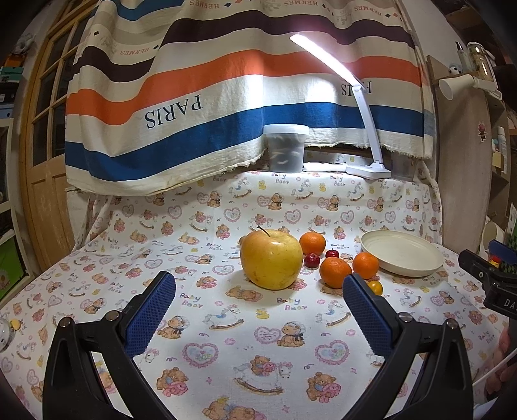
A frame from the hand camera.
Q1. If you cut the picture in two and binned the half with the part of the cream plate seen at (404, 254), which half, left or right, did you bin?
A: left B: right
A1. B: right

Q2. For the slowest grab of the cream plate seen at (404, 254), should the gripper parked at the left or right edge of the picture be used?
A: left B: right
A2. A: left

